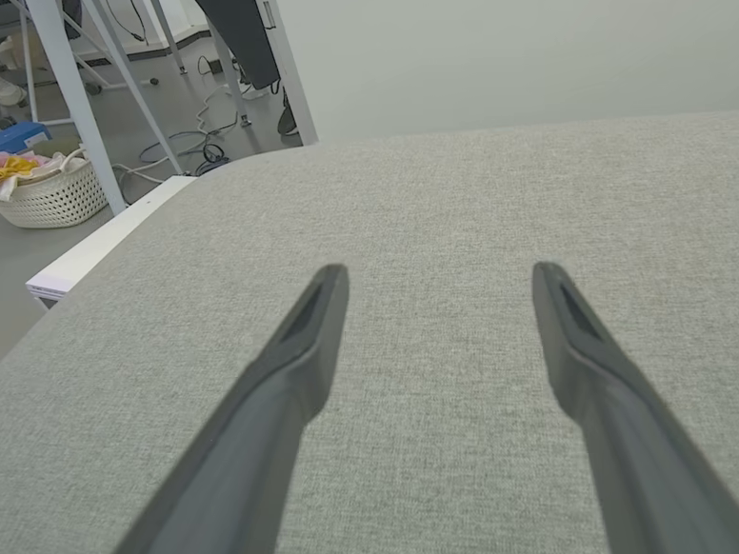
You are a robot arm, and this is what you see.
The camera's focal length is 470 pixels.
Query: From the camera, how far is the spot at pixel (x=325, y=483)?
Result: 19.8 cm
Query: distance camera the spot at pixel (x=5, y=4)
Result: 216.3 cm
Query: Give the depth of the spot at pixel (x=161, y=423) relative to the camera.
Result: 24.2 cm
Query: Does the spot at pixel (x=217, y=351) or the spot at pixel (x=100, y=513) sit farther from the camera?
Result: The spot at pixel (x=217, y=351)
